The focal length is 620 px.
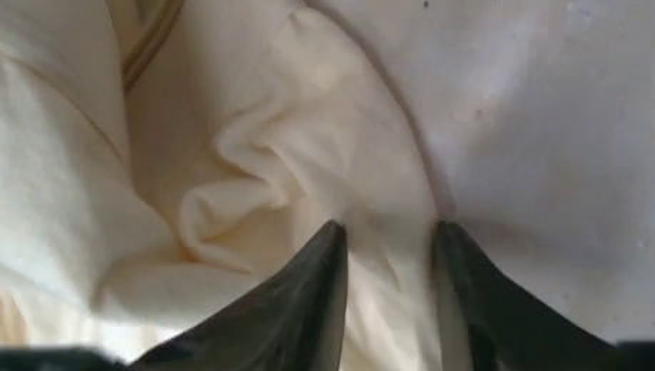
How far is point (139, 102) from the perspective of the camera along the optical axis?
17.8 centimetres

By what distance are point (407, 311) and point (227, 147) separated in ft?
0.20

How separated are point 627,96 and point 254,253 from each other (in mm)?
100

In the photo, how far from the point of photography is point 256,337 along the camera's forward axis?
83 mm

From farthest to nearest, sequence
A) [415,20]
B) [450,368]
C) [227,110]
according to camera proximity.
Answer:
[227,110], [415,20], [450,368]

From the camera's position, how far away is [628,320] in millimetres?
134

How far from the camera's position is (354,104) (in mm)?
148

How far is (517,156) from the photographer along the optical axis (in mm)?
138

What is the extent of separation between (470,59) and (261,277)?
7.8cm

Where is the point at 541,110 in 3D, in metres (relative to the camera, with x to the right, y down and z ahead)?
(0.048, -0.017, 0.132)

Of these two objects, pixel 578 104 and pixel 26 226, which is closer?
pixel 578 104

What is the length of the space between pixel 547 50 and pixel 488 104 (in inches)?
0.71

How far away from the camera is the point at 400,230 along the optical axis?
149mm

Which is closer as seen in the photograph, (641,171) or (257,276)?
(641,171)

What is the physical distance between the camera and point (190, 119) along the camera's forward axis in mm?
172

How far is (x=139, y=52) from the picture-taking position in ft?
0.57

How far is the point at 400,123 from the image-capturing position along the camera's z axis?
5.78 inches

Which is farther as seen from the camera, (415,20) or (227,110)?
(227,110)

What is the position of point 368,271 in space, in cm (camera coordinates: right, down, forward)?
(1.1, 2.1, 15.3)

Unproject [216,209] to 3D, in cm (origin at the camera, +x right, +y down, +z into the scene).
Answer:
(-2.8, 0.6, 16.7)

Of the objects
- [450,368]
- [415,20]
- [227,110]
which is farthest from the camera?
[227,110]

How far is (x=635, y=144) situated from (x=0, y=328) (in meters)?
0.21
